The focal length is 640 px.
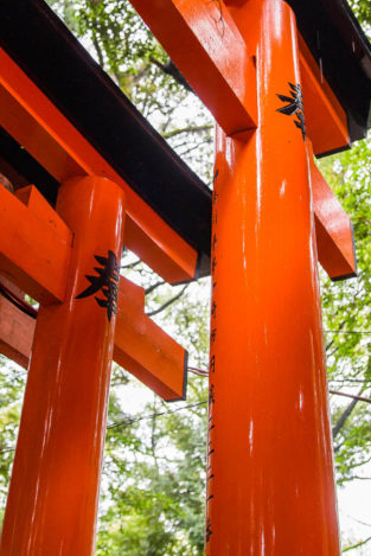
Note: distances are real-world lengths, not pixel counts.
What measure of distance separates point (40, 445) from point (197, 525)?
7.43m

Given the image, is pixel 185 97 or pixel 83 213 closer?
pixel 83 213

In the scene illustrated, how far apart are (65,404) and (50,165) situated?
65.3 inches

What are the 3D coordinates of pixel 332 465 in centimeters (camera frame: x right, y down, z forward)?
(53, 67, 247)

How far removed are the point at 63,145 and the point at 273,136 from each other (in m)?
1.63

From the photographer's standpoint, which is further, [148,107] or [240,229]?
[148,107]

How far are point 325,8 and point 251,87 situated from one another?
1351 millimetres

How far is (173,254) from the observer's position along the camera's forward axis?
515 cm

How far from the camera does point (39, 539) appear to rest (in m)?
3.20

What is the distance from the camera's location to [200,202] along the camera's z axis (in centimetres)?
509

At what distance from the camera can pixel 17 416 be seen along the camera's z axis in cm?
1107

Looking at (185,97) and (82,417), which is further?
(185,97)

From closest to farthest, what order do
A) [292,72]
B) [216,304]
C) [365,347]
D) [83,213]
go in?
[216,304], [292,72], [83,213], [365,347]

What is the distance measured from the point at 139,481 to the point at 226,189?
895cm

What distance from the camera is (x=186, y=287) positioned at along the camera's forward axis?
1272 cm

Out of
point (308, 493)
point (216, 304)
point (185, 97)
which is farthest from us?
point (185, 97)

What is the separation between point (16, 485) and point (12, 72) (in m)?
2.39

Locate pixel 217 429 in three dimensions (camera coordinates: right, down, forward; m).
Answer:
(0.12, 0.57, 2.57)

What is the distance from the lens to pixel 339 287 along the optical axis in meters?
9.15

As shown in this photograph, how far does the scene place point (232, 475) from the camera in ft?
7.88

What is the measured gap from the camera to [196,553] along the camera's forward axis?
10249mm

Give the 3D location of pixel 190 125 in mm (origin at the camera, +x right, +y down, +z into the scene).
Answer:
(87, -2709, 11054)

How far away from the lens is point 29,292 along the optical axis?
358cm
